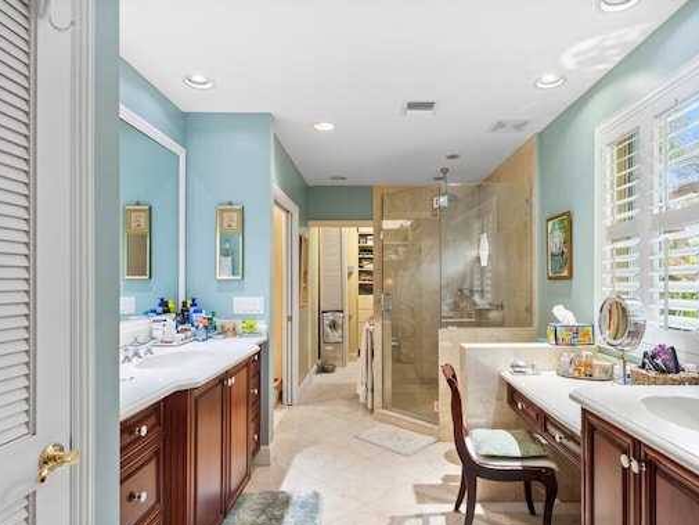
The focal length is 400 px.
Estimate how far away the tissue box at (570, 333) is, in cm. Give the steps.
Edges: (546, 334), (594, 334)
Real size ≈ 28.6 cm
Size in pixels = 594 - 546 = 48 px
Distance = focal length × real size / size in pixels = 400 × 28.6 / 48 = 238.3 cm
